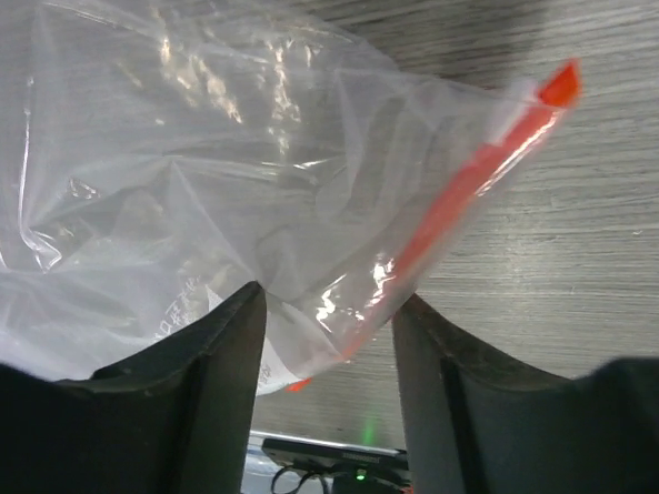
**dist pixel <119, 64> to pixel <197, 36>? In metres, please.**
0.031 m

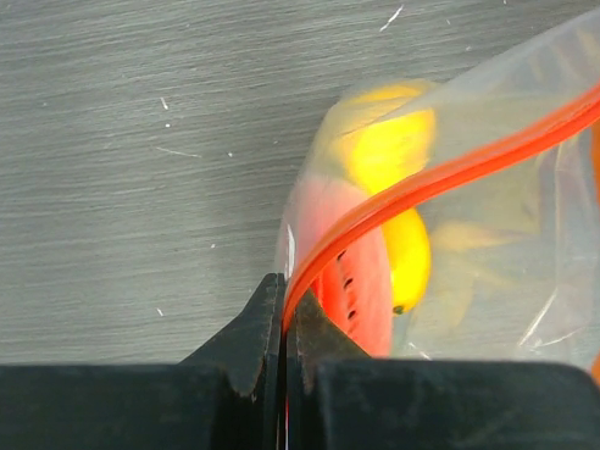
**dist pixel <376, 54> to pixel <451, 117>? In metres, please.**
0.075 m

